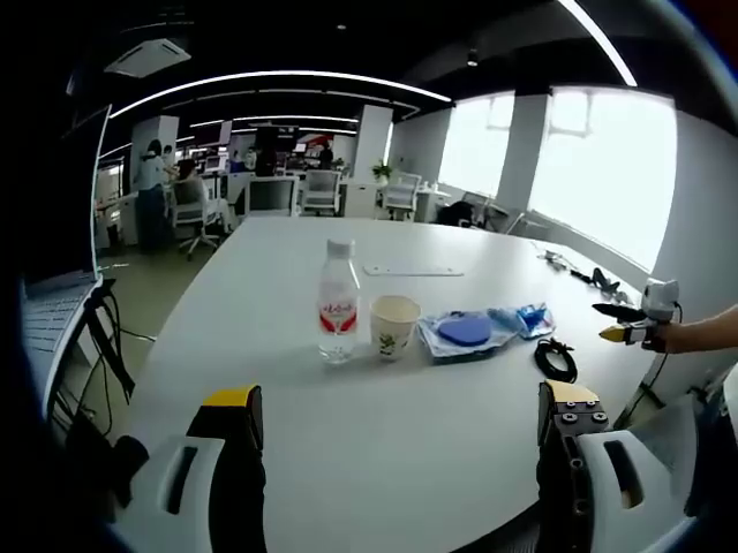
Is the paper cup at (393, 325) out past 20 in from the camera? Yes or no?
No.
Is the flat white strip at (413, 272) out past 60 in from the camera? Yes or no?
No.
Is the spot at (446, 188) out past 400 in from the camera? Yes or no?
No.
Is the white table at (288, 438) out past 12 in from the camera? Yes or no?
No.
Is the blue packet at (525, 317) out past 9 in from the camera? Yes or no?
Yes.
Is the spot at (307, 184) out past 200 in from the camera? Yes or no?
No.
